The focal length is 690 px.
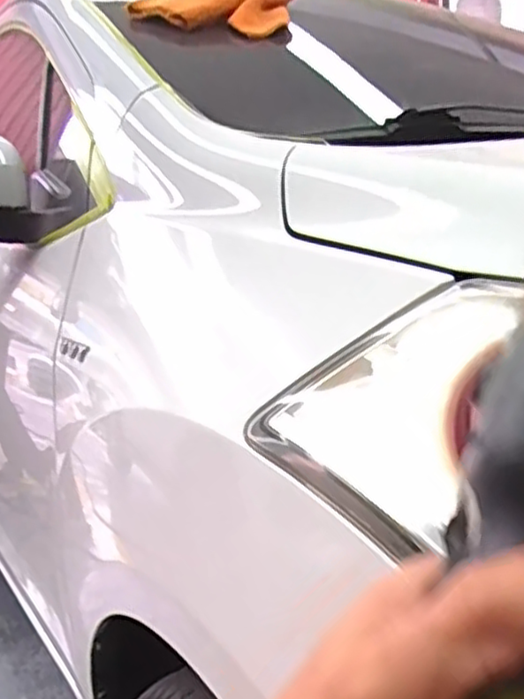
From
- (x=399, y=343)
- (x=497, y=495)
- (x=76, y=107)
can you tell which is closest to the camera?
(x=497, y=495)

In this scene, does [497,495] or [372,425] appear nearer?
[497,495]

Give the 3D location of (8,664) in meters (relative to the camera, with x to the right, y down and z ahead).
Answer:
(-0.621, 0.770, 1.659)

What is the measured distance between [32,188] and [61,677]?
115.4 centimetres

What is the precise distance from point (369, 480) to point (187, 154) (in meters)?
0.502

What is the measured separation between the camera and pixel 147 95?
79.5 centimetres

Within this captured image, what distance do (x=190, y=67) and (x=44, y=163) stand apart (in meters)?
0.273

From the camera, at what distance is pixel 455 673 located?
162 millimetres

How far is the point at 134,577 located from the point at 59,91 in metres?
1.515

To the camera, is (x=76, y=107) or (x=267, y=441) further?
(x=76, y=107)

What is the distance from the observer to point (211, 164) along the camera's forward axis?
81.7cm

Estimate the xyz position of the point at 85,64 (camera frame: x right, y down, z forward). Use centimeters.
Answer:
(-22.1, -35.7, 86.9)

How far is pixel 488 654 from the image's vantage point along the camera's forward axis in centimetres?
16.0

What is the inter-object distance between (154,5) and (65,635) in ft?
5.922

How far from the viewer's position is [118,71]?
2.711 ft

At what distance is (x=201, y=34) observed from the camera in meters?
0.985

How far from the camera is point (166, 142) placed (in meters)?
0.818

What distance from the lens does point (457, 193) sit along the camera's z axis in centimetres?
50.1

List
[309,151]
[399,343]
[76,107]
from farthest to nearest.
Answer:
[76,107]
[309,151]
[399,343]

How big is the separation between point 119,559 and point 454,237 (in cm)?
189.5

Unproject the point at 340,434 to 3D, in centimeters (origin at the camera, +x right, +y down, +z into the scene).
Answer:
(5.2, 5.6, 45.5)

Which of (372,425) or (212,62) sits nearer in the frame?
(372,425)

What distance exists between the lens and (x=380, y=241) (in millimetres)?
467
